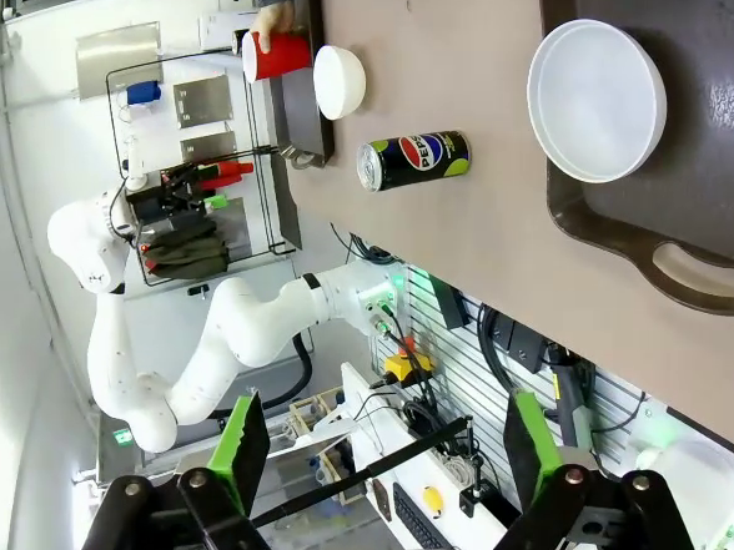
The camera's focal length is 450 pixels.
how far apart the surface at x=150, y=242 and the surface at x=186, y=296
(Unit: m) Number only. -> 0.61
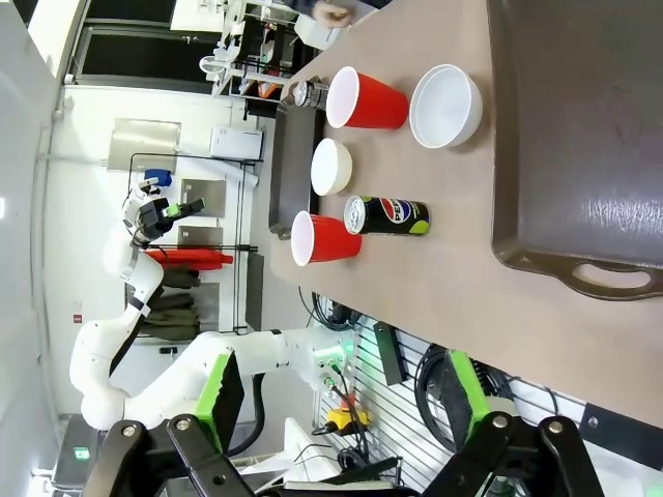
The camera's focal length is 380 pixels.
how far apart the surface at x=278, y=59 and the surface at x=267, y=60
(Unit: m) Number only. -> 0.15
